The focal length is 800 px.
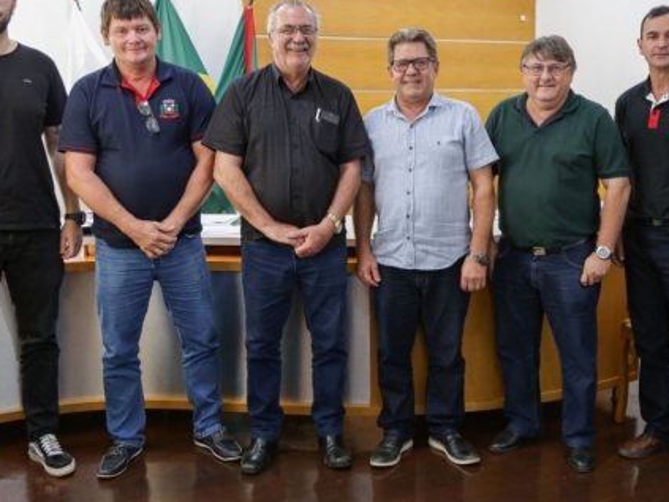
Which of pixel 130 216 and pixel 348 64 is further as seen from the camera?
pixel 348 64

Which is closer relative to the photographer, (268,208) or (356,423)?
(268,208)

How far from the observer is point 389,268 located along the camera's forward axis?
266cm

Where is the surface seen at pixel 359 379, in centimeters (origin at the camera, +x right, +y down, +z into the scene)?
(10, 48, 303)

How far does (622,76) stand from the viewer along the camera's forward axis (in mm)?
4748

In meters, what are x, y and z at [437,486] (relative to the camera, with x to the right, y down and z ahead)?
(0.34, 0.76, 2.62)

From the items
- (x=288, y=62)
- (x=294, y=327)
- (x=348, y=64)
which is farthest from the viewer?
(x=348, y=64)

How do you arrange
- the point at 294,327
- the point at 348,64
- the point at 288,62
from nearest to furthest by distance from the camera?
1. the point at 288,62
2. the point at 294,327
3. the point at 348,64

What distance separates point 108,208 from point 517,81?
3.67m

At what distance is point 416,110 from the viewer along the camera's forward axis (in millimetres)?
2604

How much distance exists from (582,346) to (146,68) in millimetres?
1703

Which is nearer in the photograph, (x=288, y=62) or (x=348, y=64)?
(x=288, y=62)

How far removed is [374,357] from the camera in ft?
9.86

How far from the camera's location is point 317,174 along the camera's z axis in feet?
8.43

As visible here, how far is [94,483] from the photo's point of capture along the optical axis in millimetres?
2757

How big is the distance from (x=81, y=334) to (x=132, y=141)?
878 mm

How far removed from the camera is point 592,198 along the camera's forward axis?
259 centimetres

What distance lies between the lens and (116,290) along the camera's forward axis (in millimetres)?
2694

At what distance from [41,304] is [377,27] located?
3.14 m

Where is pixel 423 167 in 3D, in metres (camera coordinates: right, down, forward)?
(0.29, -0.27, 2.57)

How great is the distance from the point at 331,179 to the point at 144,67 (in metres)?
0.70

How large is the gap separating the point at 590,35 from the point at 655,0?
59 cm

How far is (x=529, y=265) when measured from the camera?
2655mm
